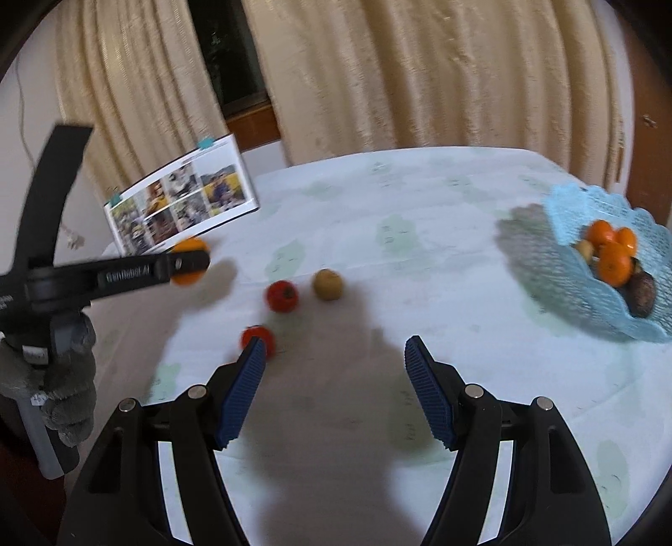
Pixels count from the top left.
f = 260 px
The red tomato at (281, 294): how wide, in centimetres?
2.8 cm
